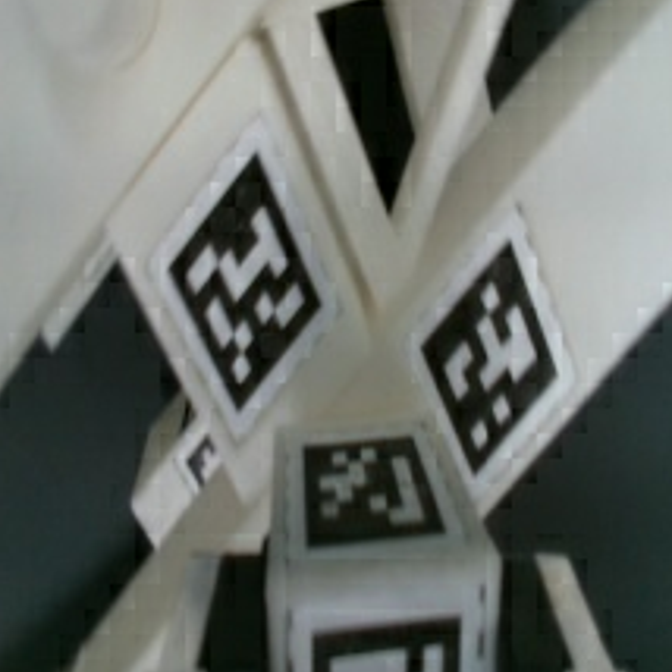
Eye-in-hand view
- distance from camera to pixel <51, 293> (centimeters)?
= 9
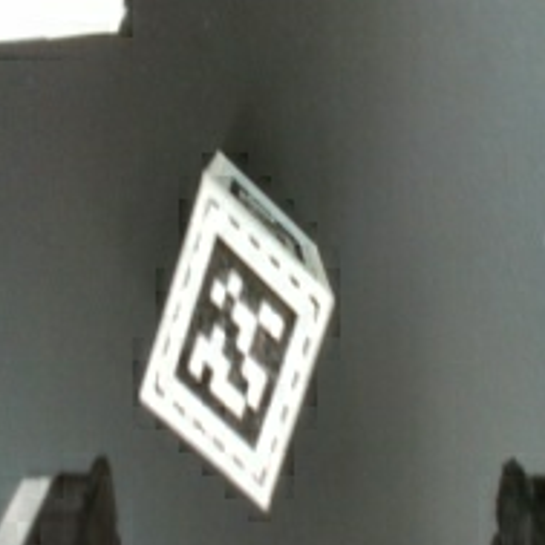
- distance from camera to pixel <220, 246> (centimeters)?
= 10
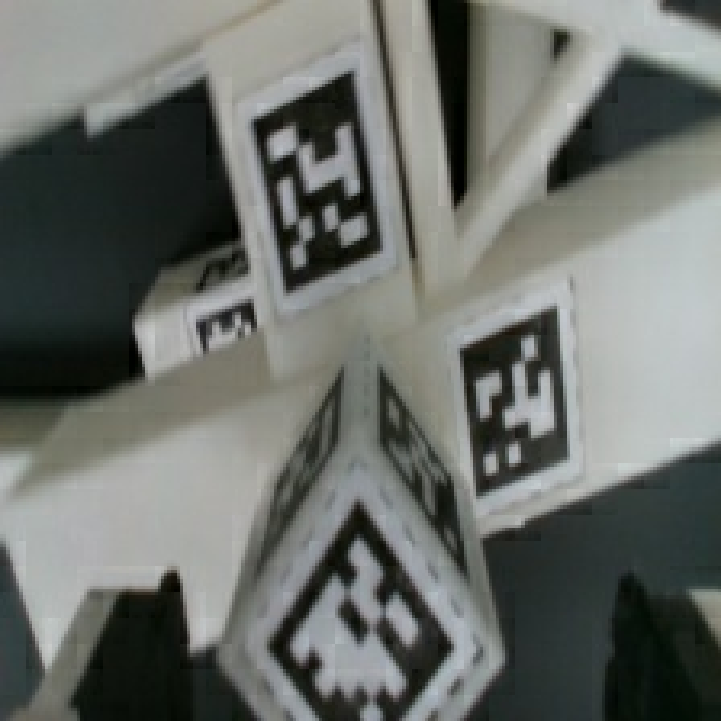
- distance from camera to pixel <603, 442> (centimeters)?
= 11
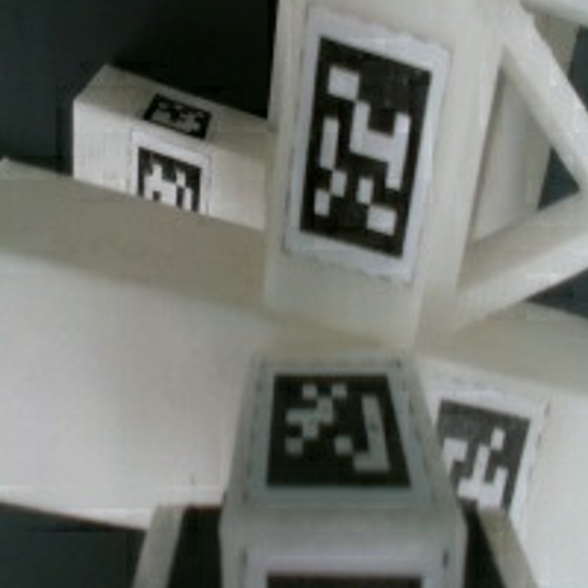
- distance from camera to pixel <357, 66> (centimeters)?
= 9
